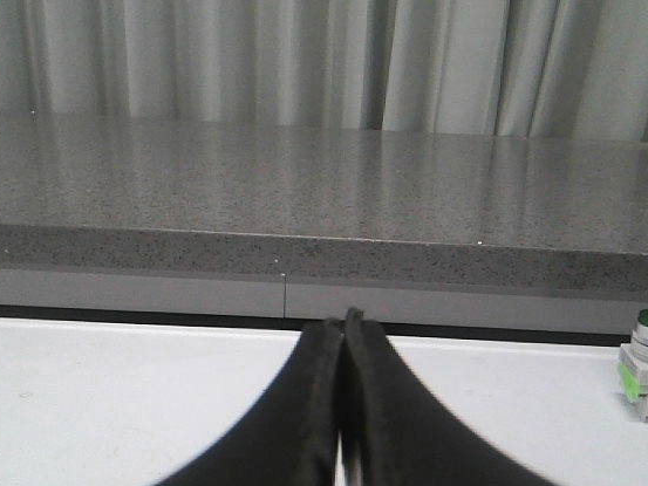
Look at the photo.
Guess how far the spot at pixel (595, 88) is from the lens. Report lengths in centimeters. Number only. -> 111.8
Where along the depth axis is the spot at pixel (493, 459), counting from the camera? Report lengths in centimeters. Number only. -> 7.0
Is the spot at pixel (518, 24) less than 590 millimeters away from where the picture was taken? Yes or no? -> No
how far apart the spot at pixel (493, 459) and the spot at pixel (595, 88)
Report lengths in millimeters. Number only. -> 1214
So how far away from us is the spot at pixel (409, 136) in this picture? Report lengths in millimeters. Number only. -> 1058
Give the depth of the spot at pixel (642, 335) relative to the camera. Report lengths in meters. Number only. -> 0.423
